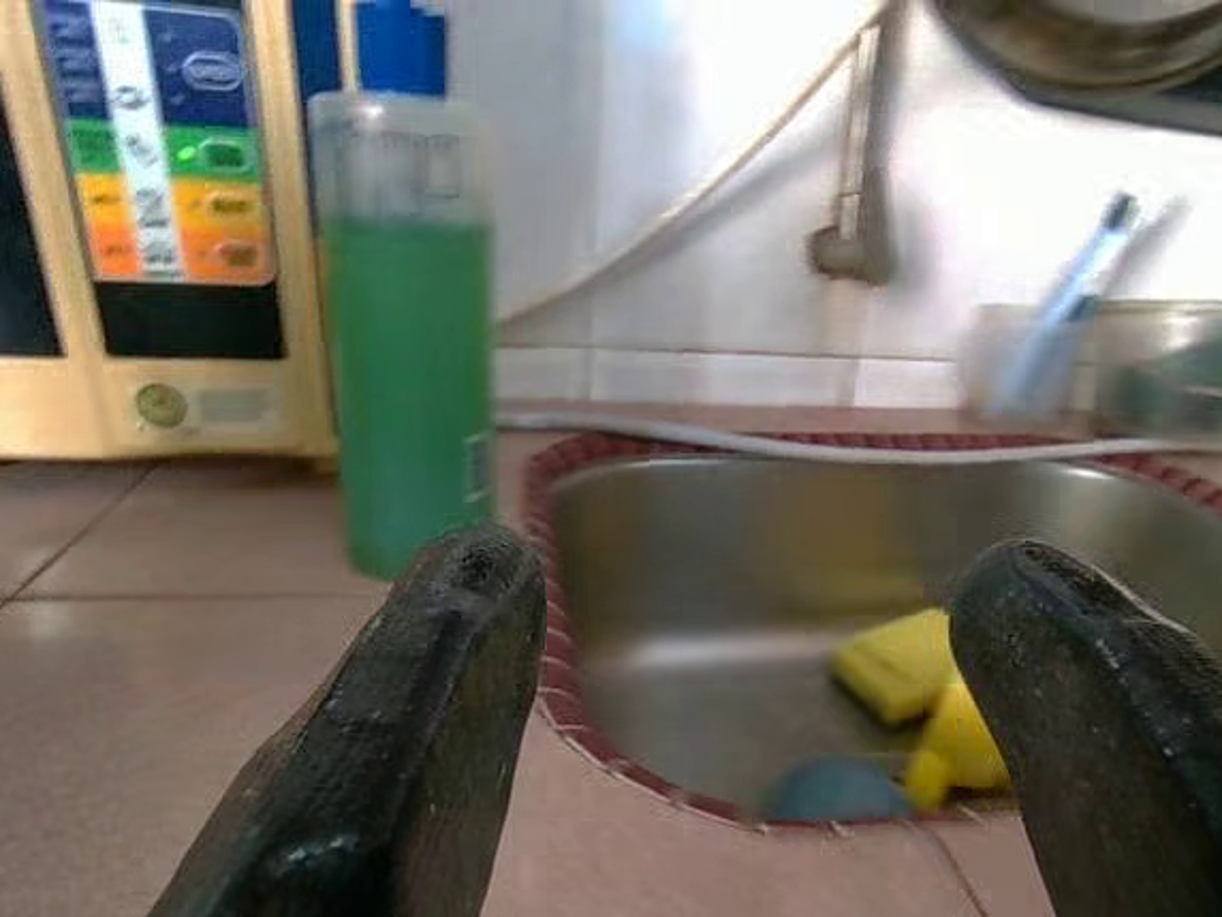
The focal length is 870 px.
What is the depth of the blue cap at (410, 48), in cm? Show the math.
Physical size ≈ 2.8 cm
Edges: (357, 48), (445, 48)
Size in pixels = 445 - 357 = 88 px
Distance from the camera = focal length · physical size / size in pixels = 870 · 2.8 / 88 = 27.7 cm
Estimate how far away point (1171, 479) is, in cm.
54.8
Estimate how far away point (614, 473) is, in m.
0.51
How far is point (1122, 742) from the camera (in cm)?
7.1
